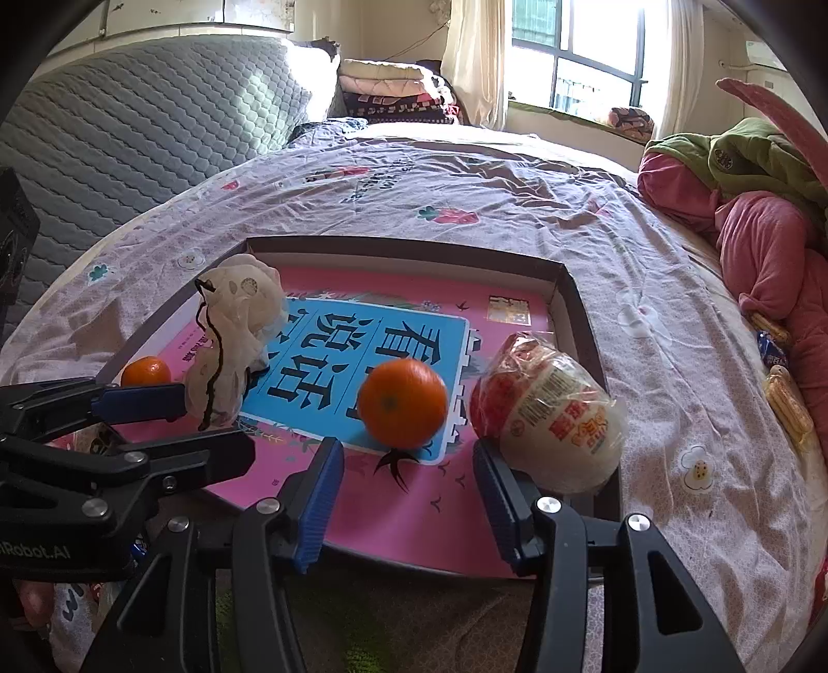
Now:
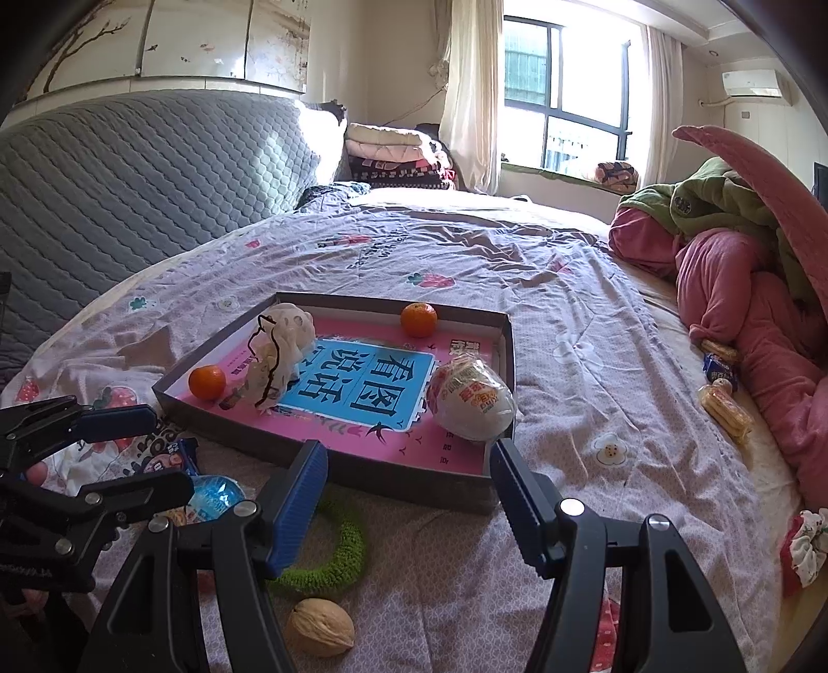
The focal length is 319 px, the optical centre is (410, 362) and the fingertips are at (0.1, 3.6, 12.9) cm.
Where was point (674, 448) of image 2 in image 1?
[752, 461]
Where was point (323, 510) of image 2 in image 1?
[322, 608]
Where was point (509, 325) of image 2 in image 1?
[571, 280]
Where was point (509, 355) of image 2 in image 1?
[581, 327]
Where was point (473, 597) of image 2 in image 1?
out of view
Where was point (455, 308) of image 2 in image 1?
[487, 251]
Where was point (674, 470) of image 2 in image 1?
[753, 492]
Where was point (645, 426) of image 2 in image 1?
[727, 431]
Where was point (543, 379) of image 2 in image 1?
[615, 360]
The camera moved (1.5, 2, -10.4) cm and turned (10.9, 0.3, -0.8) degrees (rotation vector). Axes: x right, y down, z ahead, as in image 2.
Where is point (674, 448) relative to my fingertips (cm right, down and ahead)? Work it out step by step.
Match in image 1: (752, 461)
Lens distortion: too large to triangulate
Estimated depth ≈ 20.9 cm
Right of the camera ≈ 24.2 cm
Down from the camera ≈ 7.9 cm
From the fingertips = (right, down, depth) - fingertips = (24.2, 7.9, 20.9) - (0.1, 3.6, 12.9) = (24.1, 4.3, 8.0) cm
Between the fingers? no
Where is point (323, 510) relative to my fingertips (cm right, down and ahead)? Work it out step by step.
Match in image 1: (322, 608)
Lens distortion: too large to triangulate
Estimated depth ≈ 17.2 cm
Right of the camera ≈ -5.2 cm
Down from the camera ≈ 8.9 cm
From the fingertips = (right, down, depth) - fingertips = (-5.2, 8.9, 17.2) - (0.1, 3.6, 12.9) = (-5.3, 5.3, 4.3) cm
Between the fingers? no
